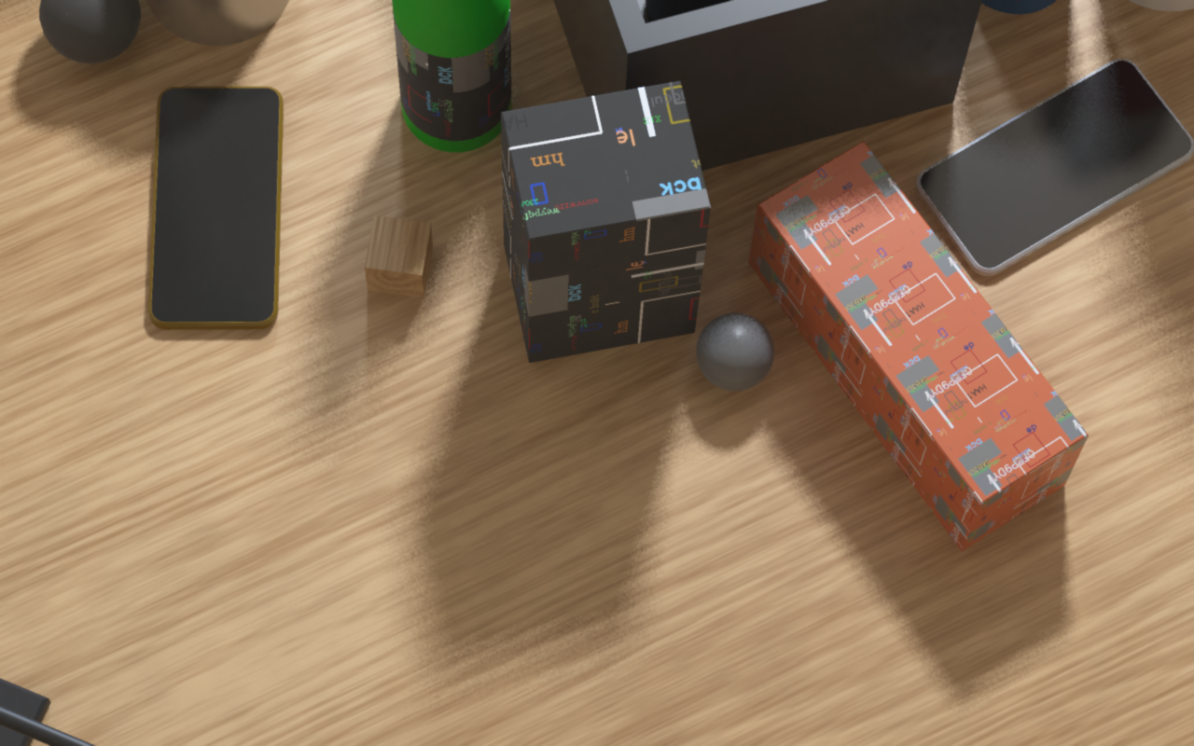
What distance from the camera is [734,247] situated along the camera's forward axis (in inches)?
68.40

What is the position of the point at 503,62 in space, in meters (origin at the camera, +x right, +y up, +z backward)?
(-0.051, 0.169, -1.688)

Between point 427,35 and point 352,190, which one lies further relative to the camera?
point 352,190

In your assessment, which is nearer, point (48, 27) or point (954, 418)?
point (954, 418)

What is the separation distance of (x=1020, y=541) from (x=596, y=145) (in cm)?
32.5

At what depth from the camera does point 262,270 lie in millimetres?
1718

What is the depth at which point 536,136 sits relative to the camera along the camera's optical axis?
157.5 centimetres

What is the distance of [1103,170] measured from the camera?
1750 mm

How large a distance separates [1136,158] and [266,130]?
0.49 m

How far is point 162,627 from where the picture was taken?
165.0cm

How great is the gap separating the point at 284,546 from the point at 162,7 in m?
0.32

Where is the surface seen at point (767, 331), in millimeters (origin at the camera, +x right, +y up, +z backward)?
(92, 23, -1684)

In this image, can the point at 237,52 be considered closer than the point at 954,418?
No

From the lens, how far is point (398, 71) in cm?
171.4

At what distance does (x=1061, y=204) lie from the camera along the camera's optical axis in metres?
1.74

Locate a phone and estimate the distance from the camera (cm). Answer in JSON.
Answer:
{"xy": [1054, 167], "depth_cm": 175.0}

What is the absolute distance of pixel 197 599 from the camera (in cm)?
165.6

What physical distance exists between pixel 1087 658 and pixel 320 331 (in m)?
0.45

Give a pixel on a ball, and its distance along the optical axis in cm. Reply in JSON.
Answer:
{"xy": [735, 352], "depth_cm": 167.0}
